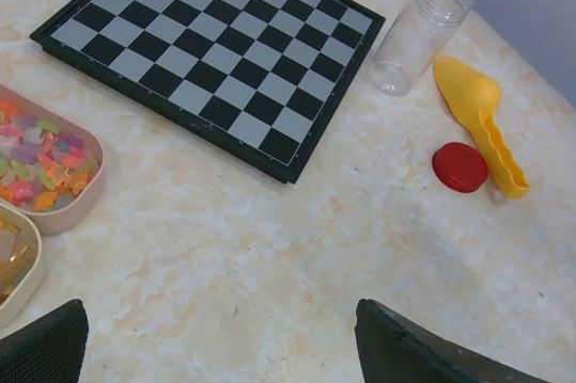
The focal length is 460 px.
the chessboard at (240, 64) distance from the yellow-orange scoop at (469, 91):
28.6 cm
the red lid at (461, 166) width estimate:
6.1 cm
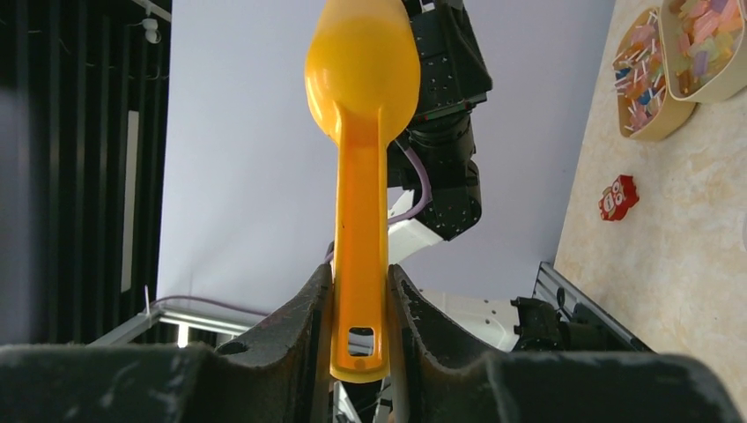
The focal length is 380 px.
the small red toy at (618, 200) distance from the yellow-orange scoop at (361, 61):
56.2 cm
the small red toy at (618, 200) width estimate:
4.8 cm
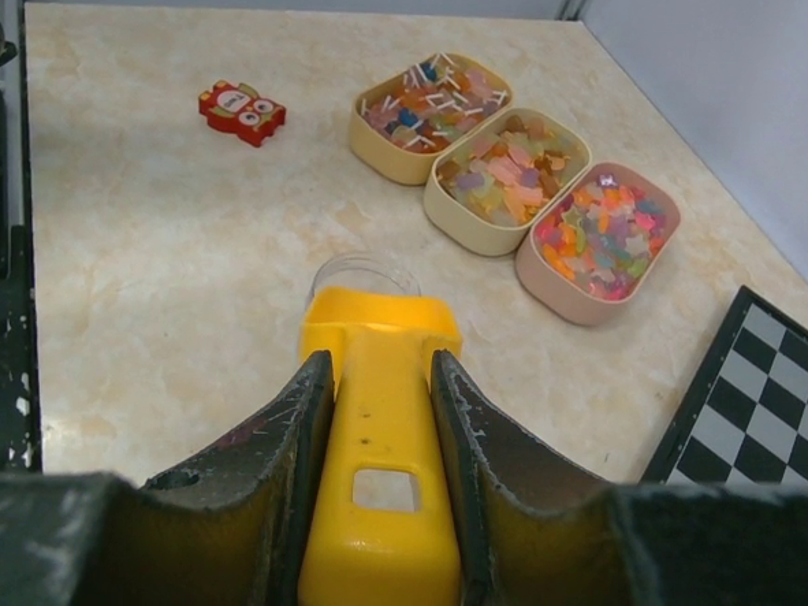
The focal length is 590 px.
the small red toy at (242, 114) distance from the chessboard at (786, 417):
52.8 cm
